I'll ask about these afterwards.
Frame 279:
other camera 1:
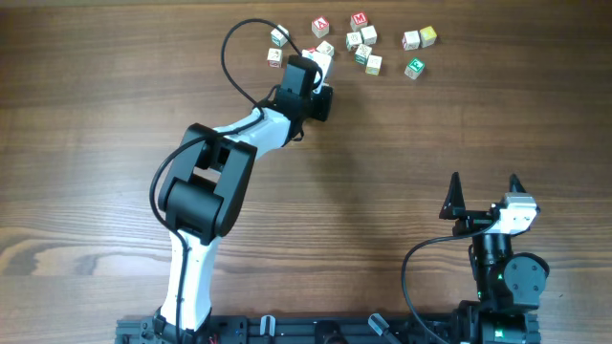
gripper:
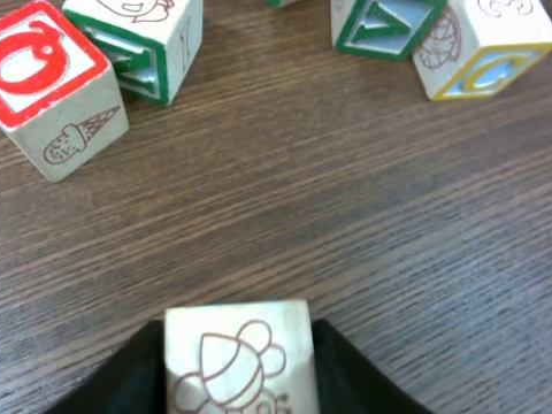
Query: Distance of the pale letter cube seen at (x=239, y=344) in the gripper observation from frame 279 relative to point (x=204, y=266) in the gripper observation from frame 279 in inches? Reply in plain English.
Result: 1.5 in
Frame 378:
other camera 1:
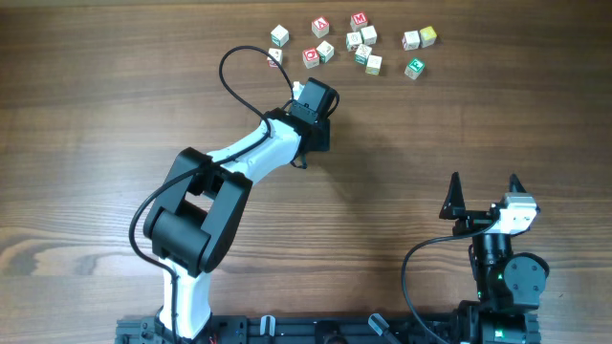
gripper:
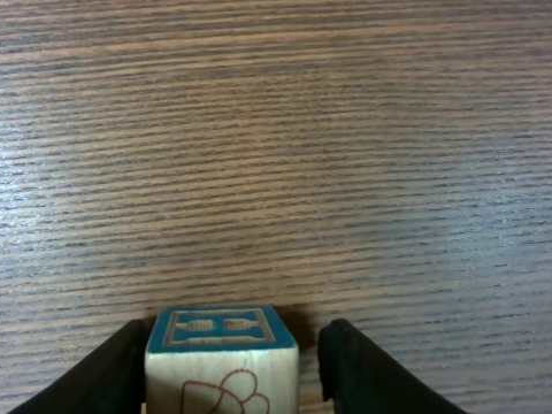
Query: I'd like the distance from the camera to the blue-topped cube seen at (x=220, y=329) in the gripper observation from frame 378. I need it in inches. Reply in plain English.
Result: Around 3.2 in.
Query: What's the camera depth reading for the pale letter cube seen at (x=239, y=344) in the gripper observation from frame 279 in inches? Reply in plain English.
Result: It's about 3.0 in away.
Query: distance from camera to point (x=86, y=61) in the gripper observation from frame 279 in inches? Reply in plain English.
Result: Around 3.6 in.
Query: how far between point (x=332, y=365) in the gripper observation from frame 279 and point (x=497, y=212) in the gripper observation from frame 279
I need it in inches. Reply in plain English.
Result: I get 3.9 in.
